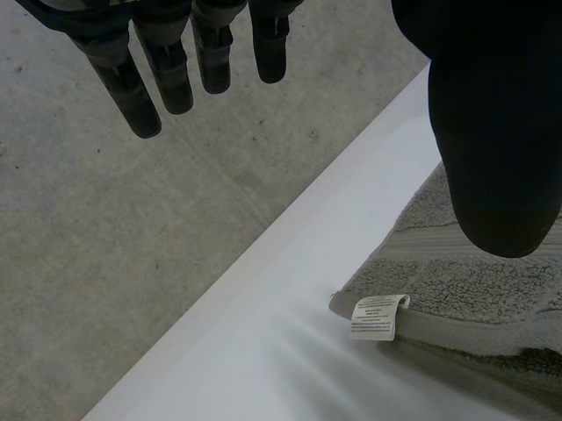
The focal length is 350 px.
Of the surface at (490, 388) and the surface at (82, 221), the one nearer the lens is the surface at (490, 388).
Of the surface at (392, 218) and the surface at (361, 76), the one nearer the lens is the surface at (392, 218).
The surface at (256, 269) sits 55.2 centimeters from the camera.
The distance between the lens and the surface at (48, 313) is 57.1 centimeters.
